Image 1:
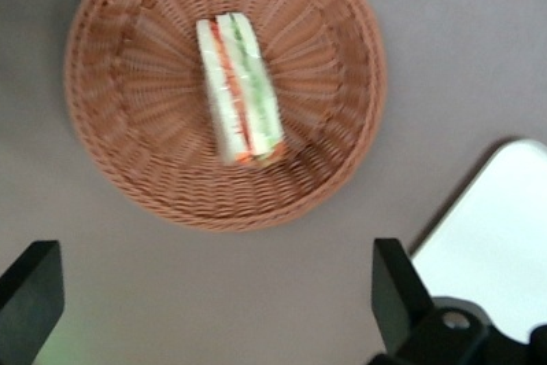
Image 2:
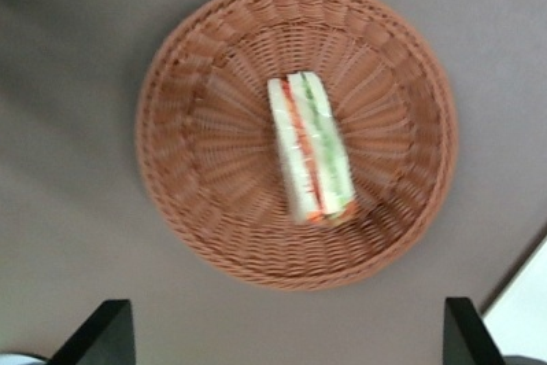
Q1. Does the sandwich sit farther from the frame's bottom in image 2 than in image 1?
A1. no

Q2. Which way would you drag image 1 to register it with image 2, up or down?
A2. down

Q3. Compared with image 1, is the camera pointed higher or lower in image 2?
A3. higher

